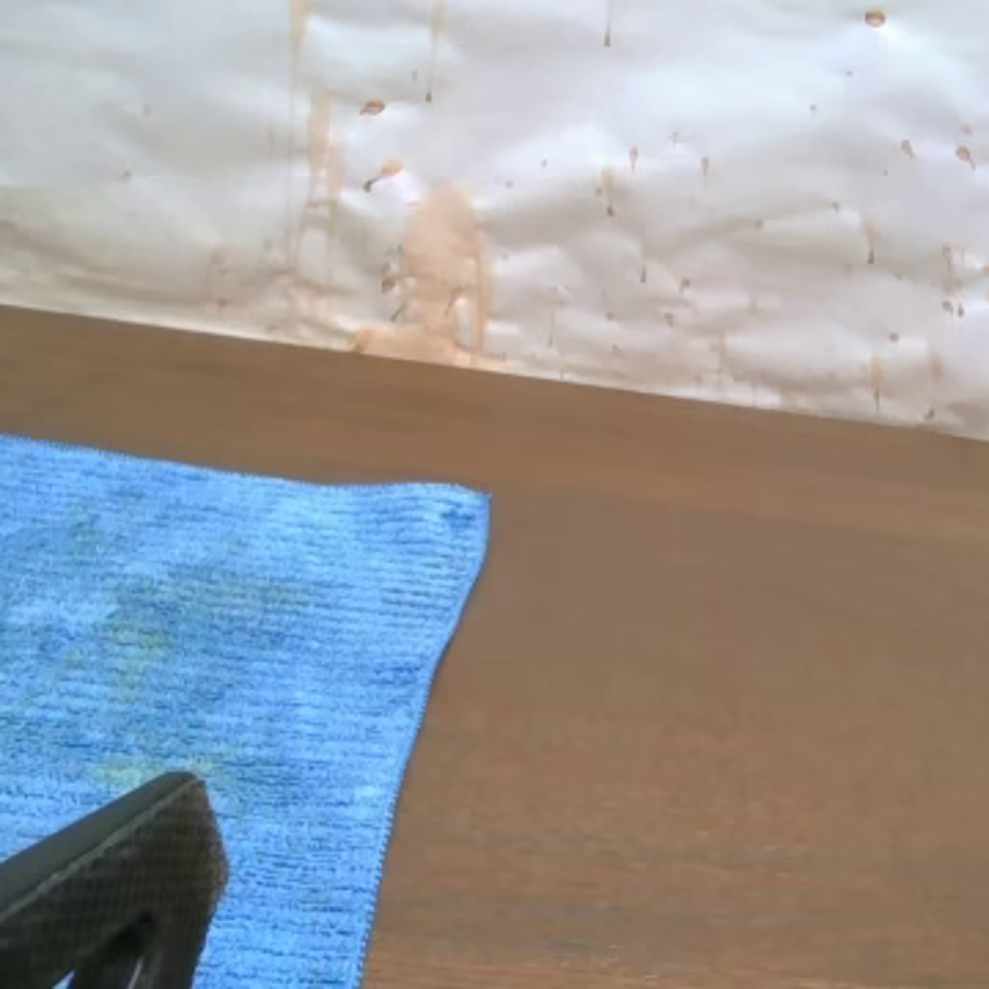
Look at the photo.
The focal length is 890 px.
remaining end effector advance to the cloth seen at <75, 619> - 21 cm
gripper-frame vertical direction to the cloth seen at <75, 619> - Down
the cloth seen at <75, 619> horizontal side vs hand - Left
